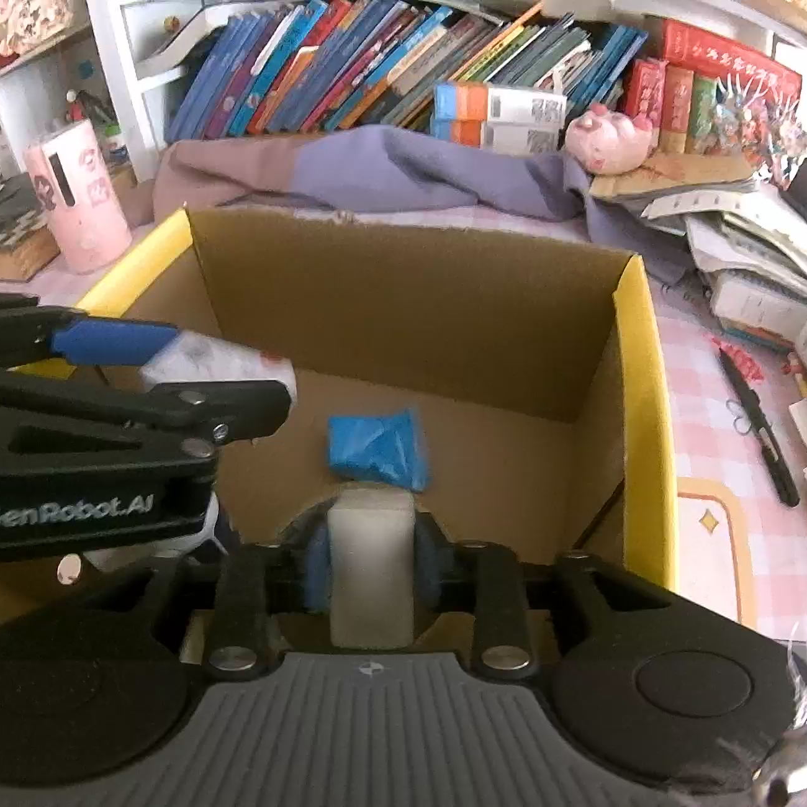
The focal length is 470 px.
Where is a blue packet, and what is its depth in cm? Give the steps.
Position in the image: (378, 450)
Edges: (326, 459), (425, 450)
Apparent span = sqrt((425 - 326)^2 + (459 - 450)^2) = 99 px
Real span ≈ 5.3 cm
Depth = focal length * real span / apparent span = 470 * 5.3 / 99 = 25.2 cm
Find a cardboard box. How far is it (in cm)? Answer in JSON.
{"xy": [642, 403], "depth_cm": 13.2}
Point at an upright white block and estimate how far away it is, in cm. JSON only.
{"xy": [370, 565], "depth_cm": 11.6}
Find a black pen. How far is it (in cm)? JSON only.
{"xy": [756, 421], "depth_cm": 24.1}
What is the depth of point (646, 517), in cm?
10.8
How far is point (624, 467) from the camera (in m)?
0.132
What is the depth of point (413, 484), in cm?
23.5
